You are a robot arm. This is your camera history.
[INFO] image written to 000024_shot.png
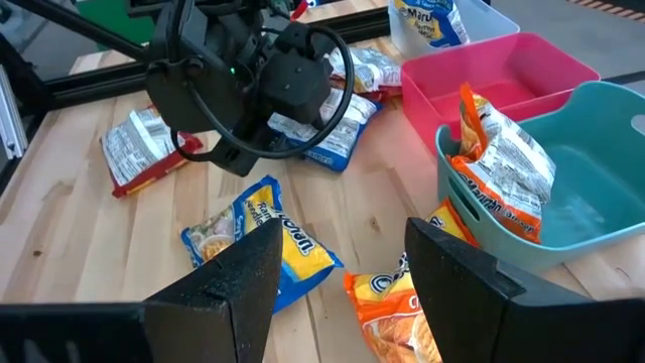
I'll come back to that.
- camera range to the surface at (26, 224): 0.39 m.
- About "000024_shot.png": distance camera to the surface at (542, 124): 0.35 m.
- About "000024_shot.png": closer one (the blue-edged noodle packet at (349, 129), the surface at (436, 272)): The surface at (436, 272).
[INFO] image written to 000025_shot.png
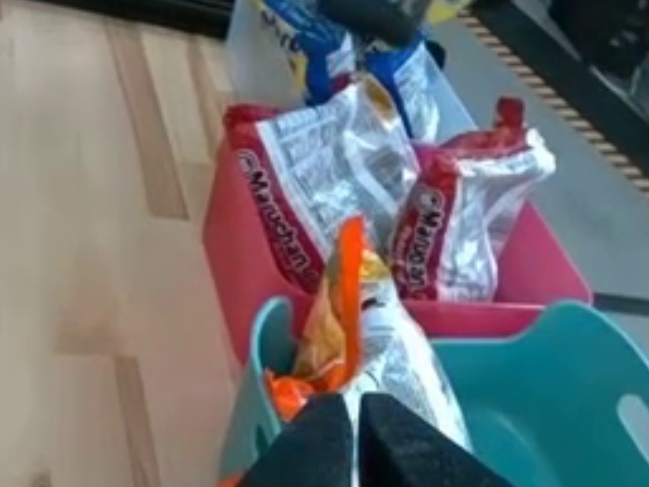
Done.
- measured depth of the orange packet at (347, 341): 0.31 m.
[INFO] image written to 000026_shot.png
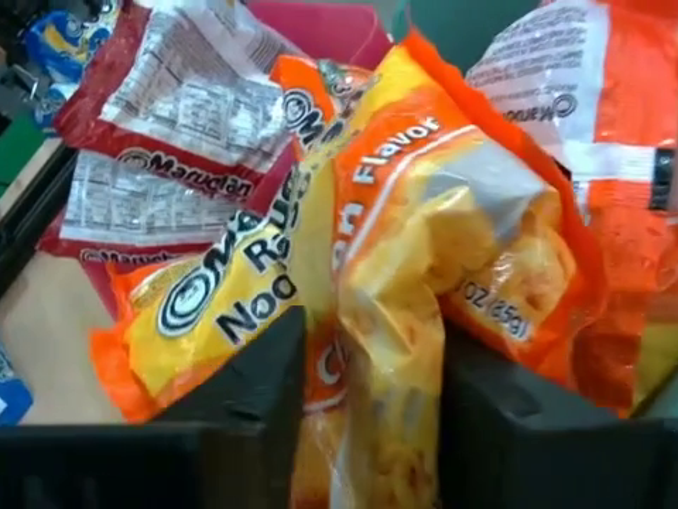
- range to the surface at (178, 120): 0.19 m.
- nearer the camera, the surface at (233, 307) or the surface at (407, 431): The surface at (407, 431).
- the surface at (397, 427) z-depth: 0.08 m.
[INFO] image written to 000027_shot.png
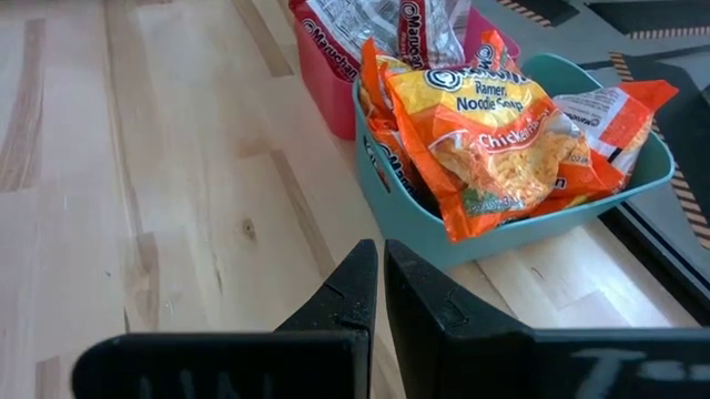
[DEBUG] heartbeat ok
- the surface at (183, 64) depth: 0.36 m.
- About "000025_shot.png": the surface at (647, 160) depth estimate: 3.11 m.
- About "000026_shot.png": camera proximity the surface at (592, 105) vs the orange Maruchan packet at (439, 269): The orange Maruchan packet at (439, 269).
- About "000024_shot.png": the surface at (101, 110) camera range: 0.53 m.
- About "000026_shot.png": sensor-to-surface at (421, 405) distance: 0.08 m.
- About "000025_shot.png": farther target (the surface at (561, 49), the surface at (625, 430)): The surface at (561, 49).
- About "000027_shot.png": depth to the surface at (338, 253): 0.26 m.
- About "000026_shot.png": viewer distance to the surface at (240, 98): 0.22 m.
